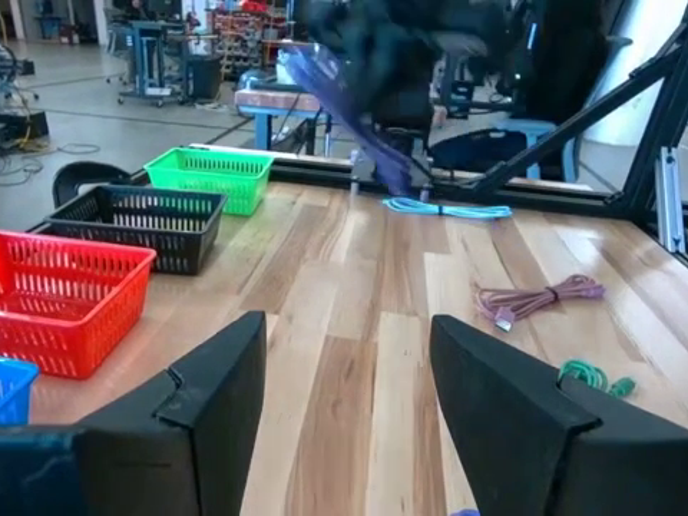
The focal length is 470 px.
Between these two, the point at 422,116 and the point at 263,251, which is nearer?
the point at 263,251

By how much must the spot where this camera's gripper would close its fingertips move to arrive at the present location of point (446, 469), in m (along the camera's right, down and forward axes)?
(0.059, 0.106, 0.170)

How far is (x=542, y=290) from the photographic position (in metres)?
0.477

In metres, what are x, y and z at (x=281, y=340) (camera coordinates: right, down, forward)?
(-0.052, 0.067, 0.377)

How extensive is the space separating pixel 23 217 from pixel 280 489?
2.962 meters

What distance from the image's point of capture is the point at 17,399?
230mm

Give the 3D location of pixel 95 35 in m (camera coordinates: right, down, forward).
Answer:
(-2.788, -2.500, 4.997)

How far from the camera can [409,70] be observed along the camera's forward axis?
373 millimetres

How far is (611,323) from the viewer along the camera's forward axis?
17.82 inches

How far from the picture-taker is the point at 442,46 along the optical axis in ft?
1.159

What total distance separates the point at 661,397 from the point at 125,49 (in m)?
5.870

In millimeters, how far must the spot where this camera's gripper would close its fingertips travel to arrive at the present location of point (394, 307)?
336

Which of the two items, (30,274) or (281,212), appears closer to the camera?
(30,274)

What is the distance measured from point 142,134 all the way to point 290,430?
14.607 feet

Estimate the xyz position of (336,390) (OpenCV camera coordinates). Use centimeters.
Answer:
(-0.6, 9.5, 33.1)

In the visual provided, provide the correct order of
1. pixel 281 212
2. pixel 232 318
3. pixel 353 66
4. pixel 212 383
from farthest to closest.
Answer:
pixel 281 212 → pixel 232 318 → pixel 353 66 → pixel 212 383

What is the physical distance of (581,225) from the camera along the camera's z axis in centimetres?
69.4

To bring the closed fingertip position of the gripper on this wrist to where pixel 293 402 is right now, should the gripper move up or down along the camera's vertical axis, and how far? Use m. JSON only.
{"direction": "down", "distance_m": 0.079}

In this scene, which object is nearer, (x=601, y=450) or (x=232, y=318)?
(x=601, y=450)

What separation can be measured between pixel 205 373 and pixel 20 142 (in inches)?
173.37

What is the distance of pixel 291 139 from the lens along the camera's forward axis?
6.864 ft

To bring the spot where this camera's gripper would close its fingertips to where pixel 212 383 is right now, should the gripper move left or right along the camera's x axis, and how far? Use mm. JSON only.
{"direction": "left", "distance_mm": 22}

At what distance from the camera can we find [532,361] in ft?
0.265

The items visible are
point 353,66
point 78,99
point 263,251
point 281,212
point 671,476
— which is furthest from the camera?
point 78,99

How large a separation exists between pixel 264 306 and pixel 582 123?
0.551 m

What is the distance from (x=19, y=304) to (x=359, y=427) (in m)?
0.306

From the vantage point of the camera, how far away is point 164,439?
5.2 centimetres
